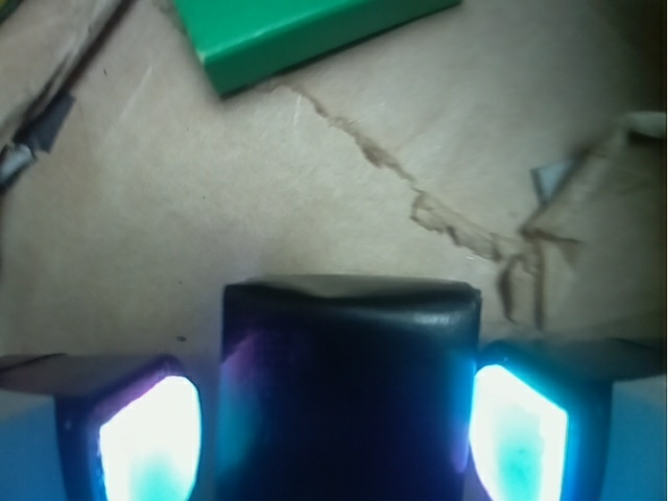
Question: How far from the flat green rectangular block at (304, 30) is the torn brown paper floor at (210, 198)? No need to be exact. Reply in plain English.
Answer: Close to 38 mm.

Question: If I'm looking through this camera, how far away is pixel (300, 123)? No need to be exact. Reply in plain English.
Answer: Looks like 75 mm.

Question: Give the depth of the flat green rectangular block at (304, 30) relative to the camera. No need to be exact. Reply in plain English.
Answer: 62 mm or so.

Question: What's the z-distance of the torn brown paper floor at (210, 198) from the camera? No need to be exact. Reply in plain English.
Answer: It's about 74 mm away.

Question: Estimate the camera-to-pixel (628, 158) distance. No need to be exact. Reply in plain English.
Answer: Pixel (628, 158) sits about 74 mm away.

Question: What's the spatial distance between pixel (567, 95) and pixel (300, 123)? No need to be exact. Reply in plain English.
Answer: About 63 mm, straight-line.

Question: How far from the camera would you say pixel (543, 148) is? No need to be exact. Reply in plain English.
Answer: I'd estimate 76 mm.

